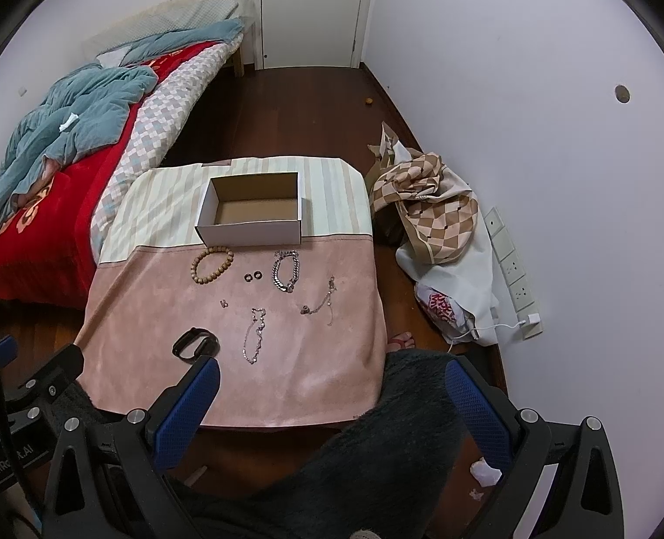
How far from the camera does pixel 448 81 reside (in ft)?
2.875

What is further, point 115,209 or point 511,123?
point 511,123

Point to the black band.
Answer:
[195,343]

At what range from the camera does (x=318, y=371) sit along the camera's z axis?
0.383 m

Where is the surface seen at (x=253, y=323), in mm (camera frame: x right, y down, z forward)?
(-126, 85, 411)

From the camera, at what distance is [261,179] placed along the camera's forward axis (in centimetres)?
48.3

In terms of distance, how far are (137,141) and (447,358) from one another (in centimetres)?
96.7

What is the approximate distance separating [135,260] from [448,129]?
3.968 ft

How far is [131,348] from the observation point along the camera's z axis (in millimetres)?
361

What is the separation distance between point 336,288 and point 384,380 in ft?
0.568

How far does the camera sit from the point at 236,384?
362 millimetres

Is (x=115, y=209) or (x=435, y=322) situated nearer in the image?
(x=115, y=209)

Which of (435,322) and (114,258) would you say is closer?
(114,258)

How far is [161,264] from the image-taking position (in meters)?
0.442

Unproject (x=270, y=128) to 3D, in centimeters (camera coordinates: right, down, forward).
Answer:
(-35.4, -82.2, 138.1)

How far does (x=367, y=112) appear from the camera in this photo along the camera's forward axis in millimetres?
1554

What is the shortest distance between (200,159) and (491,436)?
4.988 feet

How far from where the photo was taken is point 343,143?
1.359 metres
